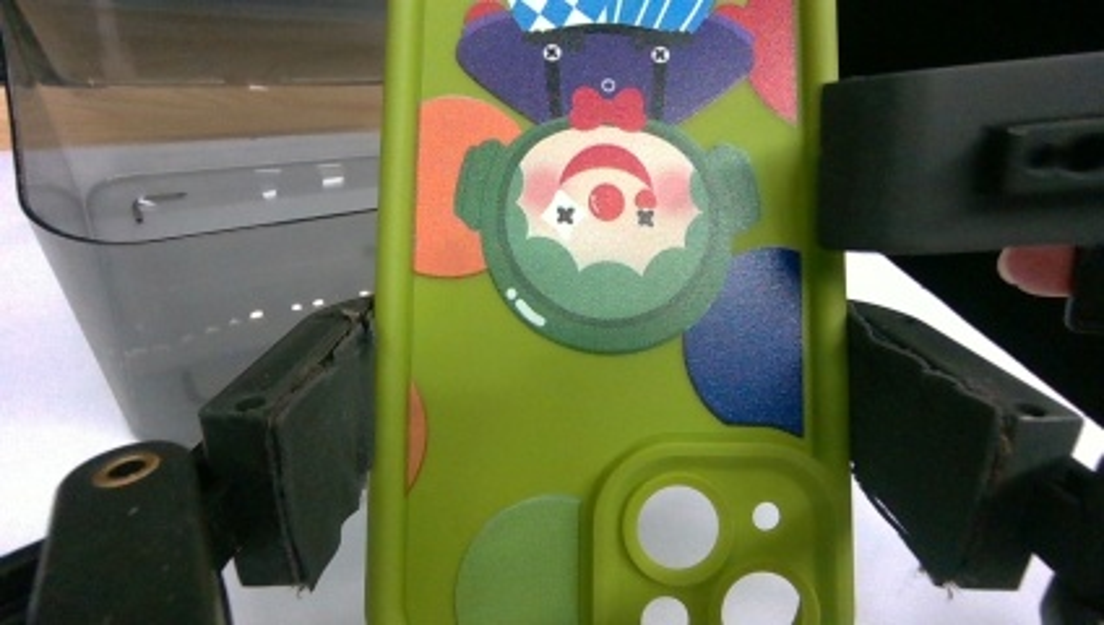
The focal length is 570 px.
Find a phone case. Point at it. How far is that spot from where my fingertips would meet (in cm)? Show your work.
Where the fingertips would meet: at (600, 350), depth ≈ 11.4 cm
Phone case: at (610, 477), depth ≈ 8.0 cm
Ahead = object depth - fingertip depth = 8.0 - 11.4 = -3.4 cm
Right of the fingertips ≈ -0.1 cm
Down from the fingertips ≈ 1.6 cm
Straight-line distance = √(ahead² + right² + down²) = √((-3.4)² + (-0.1)² + 1.6²) = 3.8 cm
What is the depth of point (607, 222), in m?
0.09
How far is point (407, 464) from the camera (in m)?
0.08
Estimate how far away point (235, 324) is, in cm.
16.6
